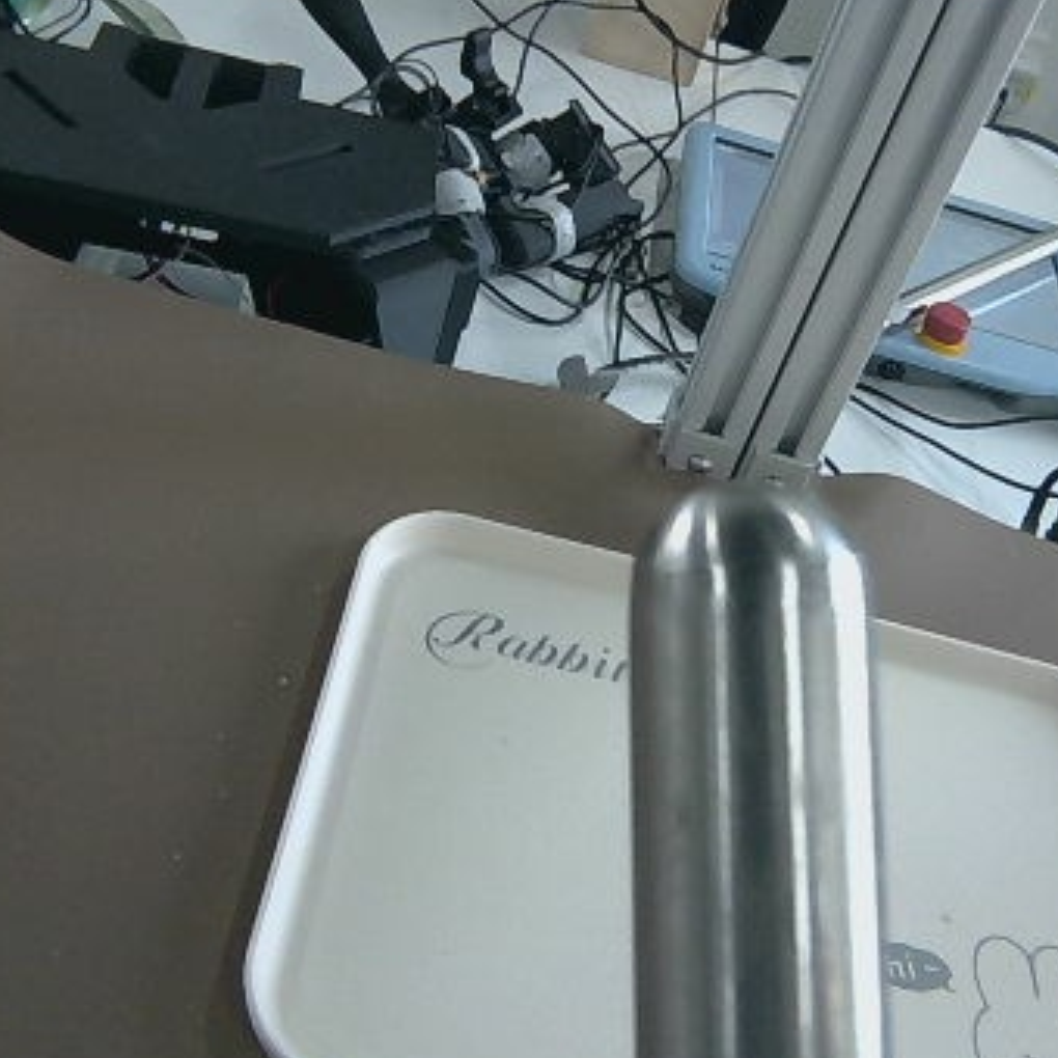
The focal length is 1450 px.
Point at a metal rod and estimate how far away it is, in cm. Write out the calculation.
Location: (751, 670)
Edge pixels: (636, 819), (873, 817)
Span in pixels = sqrt((873 - 636)^2 + (819 - 817)^2) = 237 px
True span: about 1.8 cm
Depth = focal length * true span / span in pixels = 1450 * 1.8 / 237 = 11.0 cm
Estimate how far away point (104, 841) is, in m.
0.413
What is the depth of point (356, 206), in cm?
66.6
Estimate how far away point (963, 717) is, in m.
0.556
